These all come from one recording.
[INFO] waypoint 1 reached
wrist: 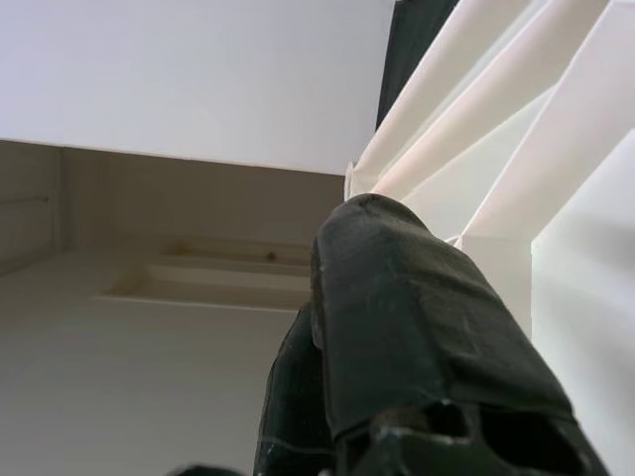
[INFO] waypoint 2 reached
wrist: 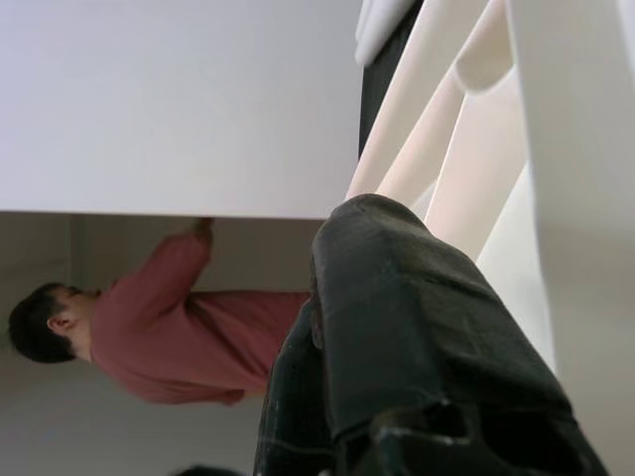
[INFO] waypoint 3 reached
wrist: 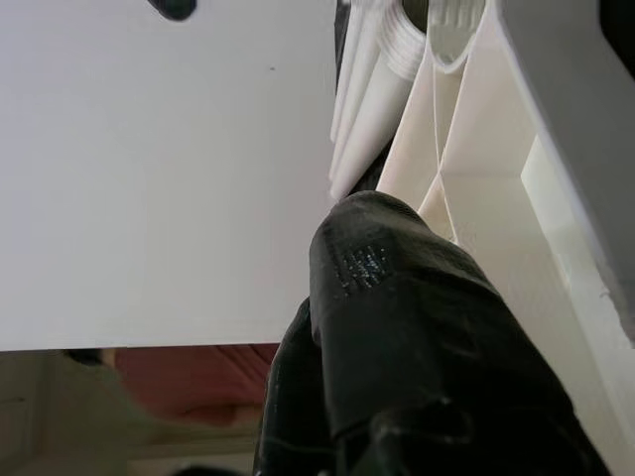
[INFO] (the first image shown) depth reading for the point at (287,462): 7.1 cm
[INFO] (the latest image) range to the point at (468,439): 5.8 cm
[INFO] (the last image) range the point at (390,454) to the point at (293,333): 2.7 cm
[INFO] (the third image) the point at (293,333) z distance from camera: 7.5 cm
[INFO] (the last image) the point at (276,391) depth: 6.8 cm
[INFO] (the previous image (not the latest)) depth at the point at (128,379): 101.0 cm
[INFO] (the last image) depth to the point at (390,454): 5.6 cm
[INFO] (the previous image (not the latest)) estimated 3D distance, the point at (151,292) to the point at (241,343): 25.7 cm
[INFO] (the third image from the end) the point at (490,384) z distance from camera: 6.0 cm
